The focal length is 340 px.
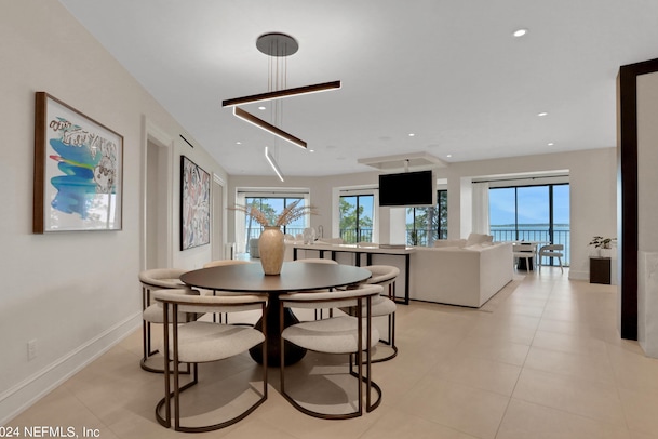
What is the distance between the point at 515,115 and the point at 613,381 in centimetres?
361

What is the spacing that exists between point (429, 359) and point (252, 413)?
59.4 inches

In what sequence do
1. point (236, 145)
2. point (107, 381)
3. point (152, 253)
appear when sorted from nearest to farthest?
point (107, 381), point (152, 253), point (236, 145)

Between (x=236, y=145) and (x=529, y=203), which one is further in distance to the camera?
(x=529, y=203)

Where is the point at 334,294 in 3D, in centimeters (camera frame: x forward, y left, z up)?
(196, -3, -44)

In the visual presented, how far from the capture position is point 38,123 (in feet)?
7.07

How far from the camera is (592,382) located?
241cm

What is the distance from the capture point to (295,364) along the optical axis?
265 cm

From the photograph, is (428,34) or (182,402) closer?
(182,402)

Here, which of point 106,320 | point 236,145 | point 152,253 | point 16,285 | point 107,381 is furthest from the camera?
point 236,145

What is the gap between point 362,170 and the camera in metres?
9.81

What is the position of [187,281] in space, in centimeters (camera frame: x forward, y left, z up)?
(227, 95, -42)

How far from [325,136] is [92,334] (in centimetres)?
446

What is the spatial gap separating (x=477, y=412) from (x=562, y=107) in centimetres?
425

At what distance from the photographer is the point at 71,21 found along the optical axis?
2495 mm

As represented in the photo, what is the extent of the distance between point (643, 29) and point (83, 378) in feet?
16.6

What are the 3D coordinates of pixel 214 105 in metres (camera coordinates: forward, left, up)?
(4.41, 1.49, 1.49)

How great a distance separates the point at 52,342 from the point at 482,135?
628 centimetres

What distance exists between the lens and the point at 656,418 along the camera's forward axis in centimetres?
194

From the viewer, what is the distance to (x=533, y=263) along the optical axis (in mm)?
8187

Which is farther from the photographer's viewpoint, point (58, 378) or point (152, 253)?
point (152, 253)

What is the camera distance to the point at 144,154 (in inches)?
146

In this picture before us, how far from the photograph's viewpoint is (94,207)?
273 centimetres
